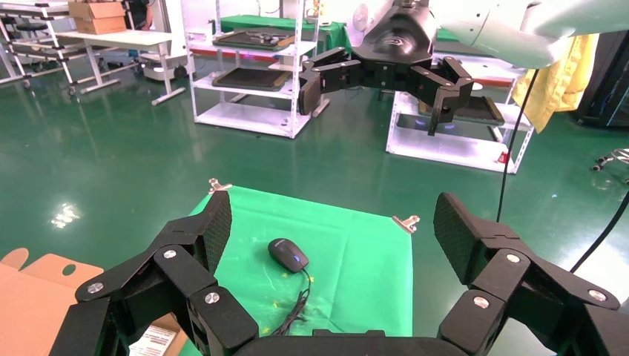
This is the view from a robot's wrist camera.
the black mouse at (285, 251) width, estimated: 5.2 cm
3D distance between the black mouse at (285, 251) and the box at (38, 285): 48.8 cm
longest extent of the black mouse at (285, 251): 9.3 cm
